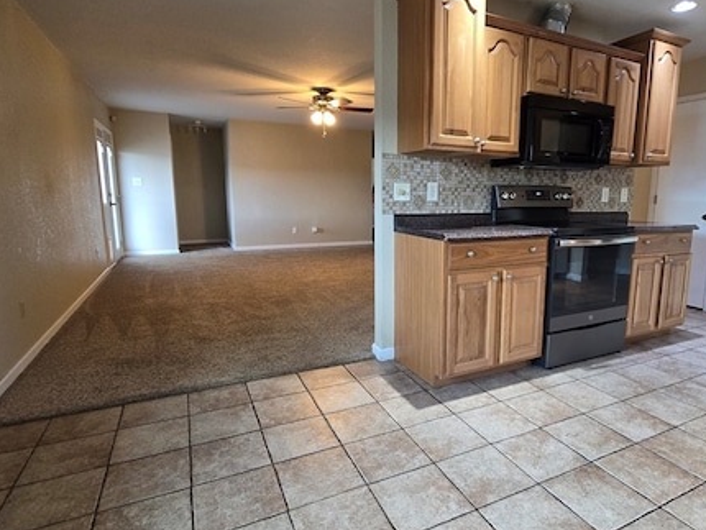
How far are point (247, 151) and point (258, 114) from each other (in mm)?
906

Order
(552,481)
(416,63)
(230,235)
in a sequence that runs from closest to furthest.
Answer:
(552,481), (416,63), (230,235)

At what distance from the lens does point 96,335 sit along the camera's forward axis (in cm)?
369

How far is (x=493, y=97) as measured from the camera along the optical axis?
2594 millimetres

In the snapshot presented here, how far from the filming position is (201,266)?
6.83 metres

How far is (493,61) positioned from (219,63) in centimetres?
318

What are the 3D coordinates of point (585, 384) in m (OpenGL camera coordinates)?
(1.43, -0.73, -2.43)

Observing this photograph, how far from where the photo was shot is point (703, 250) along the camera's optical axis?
12.5 ft

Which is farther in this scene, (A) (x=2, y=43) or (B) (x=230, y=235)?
(B) (x=230, y=235)

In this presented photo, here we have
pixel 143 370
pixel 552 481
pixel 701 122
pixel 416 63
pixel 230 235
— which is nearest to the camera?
pixel 552 481

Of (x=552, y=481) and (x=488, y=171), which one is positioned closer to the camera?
(x=552, y=481)

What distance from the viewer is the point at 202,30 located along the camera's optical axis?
3.84 meters

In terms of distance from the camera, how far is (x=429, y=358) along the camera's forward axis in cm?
248

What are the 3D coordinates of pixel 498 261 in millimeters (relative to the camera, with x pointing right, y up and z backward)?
(862, 17, -2415)

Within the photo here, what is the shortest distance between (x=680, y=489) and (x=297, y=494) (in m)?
1.50

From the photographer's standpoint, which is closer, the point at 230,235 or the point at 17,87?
the point at 17,87

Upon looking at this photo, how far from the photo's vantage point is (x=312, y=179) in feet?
28.5

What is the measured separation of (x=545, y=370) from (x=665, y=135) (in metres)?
2.22

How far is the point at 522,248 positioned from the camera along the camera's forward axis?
97.5 inches

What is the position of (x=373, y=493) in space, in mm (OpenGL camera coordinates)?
(92, -882, -1646)

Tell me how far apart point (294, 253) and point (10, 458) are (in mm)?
6016

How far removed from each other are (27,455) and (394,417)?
1.63 m

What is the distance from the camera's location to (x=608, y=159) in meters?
2.91
